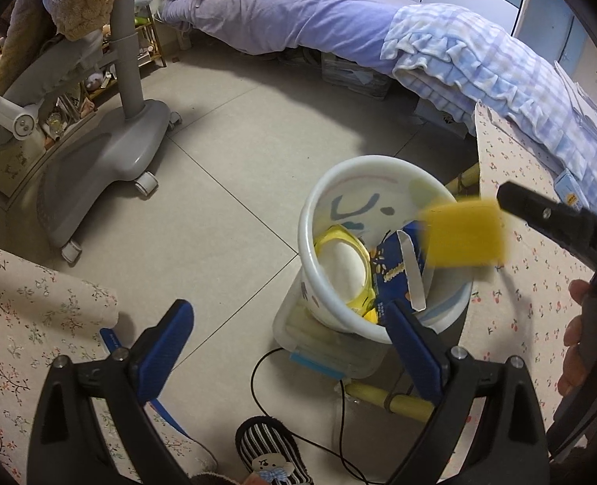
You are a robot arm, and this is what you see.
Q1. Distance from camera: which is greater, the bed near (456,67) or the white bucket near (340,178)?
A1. the bed

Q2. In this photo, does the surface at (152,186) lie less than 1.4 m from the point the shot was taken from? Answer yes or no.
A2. yes

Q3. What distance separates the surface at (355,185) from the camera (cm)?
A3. 26.5 cm

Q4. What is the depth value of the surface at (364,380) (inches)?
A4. 16.3 in

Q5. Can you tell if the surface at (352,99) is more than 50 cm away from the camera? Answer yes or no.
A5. yes

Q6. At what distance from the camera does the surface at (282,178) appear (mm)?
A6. 604 mm

